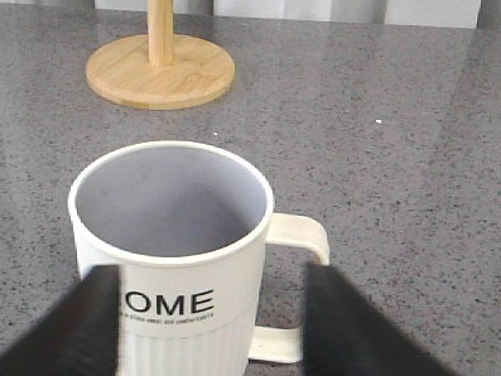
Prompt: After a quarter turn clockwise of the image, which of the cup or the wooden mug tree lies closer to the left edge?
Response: The cup.

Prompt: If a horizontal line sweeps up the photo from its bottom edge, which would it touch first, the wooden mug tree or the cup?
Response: The cup.

